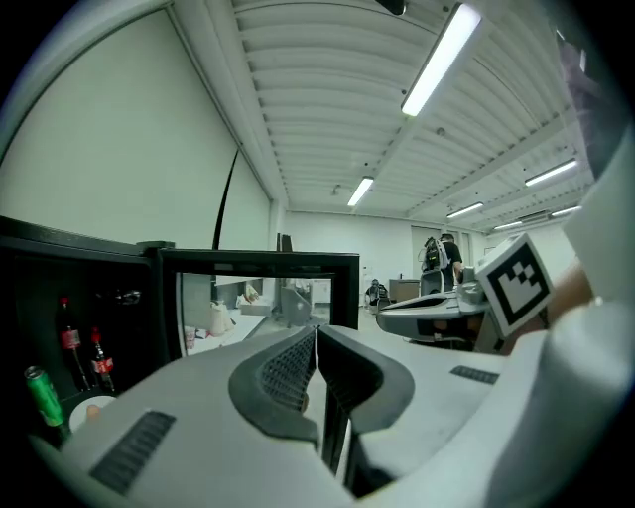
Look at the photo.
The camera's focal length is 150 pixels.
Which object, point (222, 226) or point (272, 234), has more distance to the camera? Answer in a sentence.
Point (272, 234) is more distant.
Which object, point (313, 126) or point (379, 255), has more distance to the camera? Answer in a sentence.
Point (379, 255) is more distant.
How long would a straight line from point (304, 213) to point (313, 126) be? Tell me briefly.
2.93 m
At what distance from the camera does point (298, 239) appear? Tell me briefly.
4.49 m, roughly.
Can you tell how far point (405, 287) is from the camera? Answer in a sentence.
The depth is 4.15 m.
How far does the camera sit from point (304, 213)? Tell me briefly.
4.64 m from the camera.
